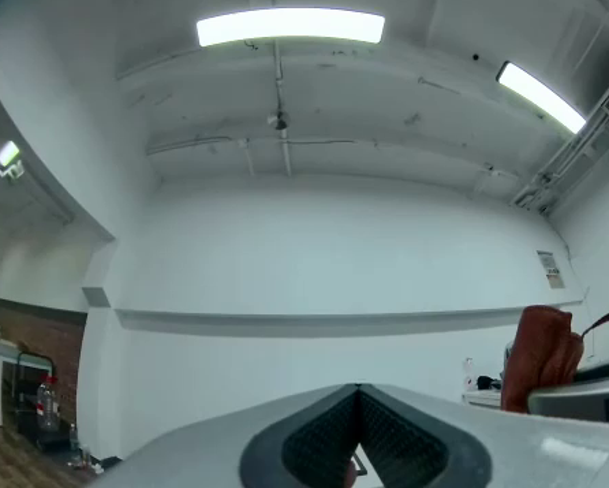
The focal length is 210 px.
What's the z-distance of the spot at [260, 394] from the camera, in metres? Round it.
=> The spot at [260, 394] sits about 1.24 metres away.
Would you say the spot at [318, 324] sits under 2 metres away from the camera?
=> yes
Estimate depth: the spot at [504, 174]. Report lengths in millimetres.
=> Maybe 1605 millimetres.
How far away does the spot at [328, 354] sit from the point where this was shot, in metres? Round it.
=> 1.35 metres.
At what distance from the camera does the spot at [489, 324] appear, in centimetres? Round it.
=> Around 127 centimetres.
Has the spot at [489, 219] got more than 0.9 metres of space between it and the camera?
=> yes
